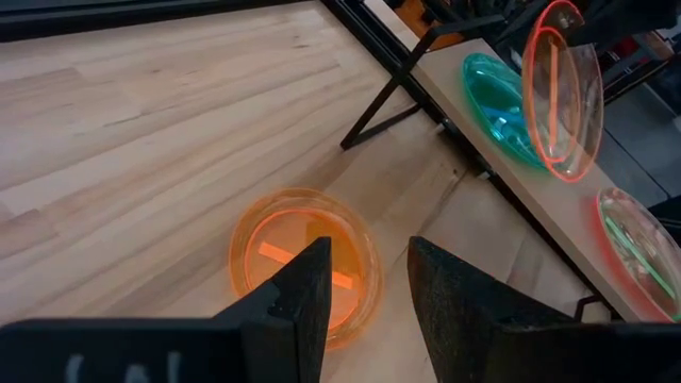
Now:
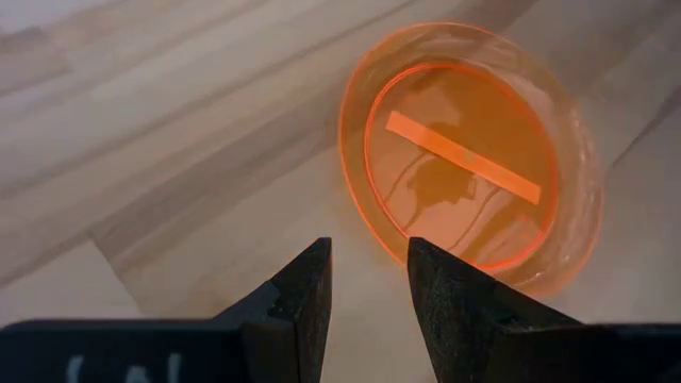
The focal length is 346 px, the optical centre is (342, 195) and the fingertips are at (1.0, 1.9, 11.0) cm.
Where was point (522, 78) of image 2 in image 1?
[338, 216]
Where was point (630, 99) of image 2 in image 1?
[404, 220]
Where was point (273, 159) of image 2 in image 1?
[188, 278]
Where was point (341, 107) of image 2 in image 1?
[230, 243]
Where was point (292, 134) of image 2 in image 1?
[199, 262]
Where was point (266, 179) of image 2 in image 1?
[183, 292]
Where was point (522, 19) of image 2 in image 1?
[337, 180]
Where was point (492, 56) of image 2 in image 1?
[319, 205]
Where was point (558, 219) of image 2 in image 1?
[361, 297]
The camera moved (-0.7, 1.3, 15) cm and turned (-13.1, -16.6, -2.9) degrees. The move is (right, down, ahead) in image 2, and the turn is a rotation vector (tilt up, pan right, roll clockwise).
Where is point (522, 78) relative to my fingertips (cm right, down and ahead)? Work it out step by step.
Match in image 1: (338, 216)
Lens distortion: small
With the camera's turn undone = (338, 216) rotated by (13.1, 16.6, 2.9) degrees = (443, 137)
Shift in x = 443 - 522 = -79 px
Pixels from centre = 443 - 342 = 101 px
Depth = (focal length × move right - pixels from centre × move ahead) / shift = (346 × (-0.7) - 101 × 15) / (-79) = (-242.2 - 1515) / (-79) = -1757.2 / (-79) = 22.2 cm
Right of the camera = (x - centre x) × depth / focal length = (522 - 342) × 22.2 / 346 = 11.5 cm
Down from the camera = (y - centre y) × depth / focal length = (78 - 195) × 22.2 / 346 = -7.5 cm
From the fingertips = (right, down, depth) - fingertips = (11.5, -7.5, 22.2) - (1.0, 1.9, 11.0) = (10.5, -9.4, 11.2) cm
Between the fingers? no
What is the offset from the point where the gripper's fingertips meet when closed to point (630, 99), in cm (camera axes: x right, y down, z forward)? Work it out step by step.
Match in image 1: (404, 220)
Lens distortion: small
With the camera's turn undone = (404, 220) rotated by (13.1, 16.6, 2.9) degrees = (519, 145)
Shift in x = 519 - 630 = -111 px
Pixels from centre = 519 - 342 = 177 px
Depth = (focal length × move right - pixels from centre × move ahead) / shift = (346 × (-0.7) - 177 × 15) / (-111) = (-242.2 - 2655) / (-111) = -2897.2 / (-111) = 26.1 cm
Right of the camera ≈ 22.0 cm
Down from the camera ≈ -7.3 cm
From the fingertips = (right, down, depth) - fingertips = (22.0, -7.3, 26.1) - (1.0, 1.9, 11.0) = (21.0, -9.2, 15.1) cm
Between the fingers? no
